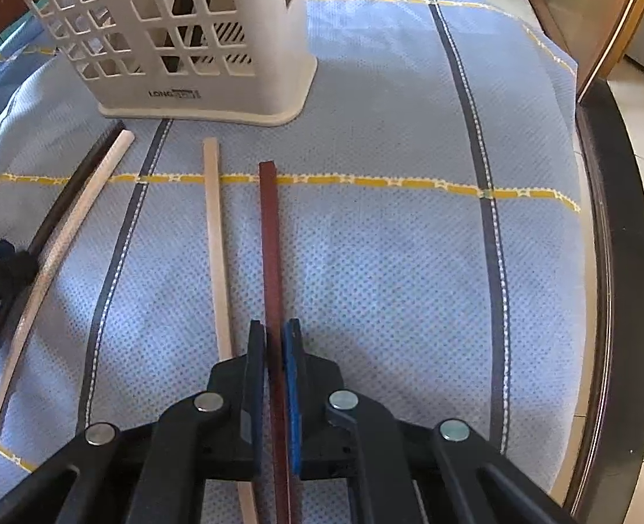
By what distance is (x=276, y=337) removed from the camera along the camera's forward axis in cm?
13.0

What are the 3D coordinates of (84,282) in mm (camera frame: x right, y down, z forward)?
(-110, 11, 141)

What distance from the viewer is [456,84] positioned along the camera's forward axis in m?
0.172

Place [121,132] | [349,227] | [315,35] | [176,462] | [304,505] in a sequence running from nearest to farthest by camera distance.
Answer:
[176,462], [304,505], [349,227], [121,132], [315,35]

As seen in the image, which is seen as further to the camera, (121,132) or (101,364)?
(121,132)

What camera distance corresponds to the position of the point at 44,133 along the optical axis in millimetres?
175

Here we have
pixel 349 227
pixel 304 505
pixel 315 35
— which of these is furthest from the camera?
pixel 315 35

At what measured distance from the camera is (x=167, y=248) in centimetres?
14.7

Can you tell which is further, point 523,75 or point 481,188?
point 523,75

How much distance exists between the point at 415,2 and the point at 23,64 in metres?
0.341

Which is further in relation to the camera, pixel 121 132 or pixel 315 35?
pixel 315 35

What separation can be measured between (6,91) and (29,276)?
223 mm

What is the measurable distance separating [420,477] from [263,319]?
0.084 metres

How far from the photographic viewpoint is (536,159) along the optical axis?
0.500 feet

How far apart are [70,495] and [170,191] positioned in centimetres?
14.1

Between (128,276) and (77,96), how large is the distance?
154 millimetres

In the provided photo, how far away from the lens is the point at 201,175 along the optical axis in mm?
160

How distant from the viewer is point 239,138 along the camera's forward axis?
167mm

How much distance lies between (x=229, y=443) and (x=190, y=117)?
0.535ft

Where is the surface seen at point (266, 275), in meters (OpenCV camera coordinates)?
(-0.022, 0.005, 0.138)

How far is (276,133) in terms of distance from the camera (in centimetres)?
16.7

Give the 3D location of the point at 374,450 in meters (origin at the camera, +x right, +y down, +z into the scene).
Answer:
(0.012, 0.038, 0.066)

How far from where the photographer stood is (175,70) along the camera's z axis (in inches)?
5.79
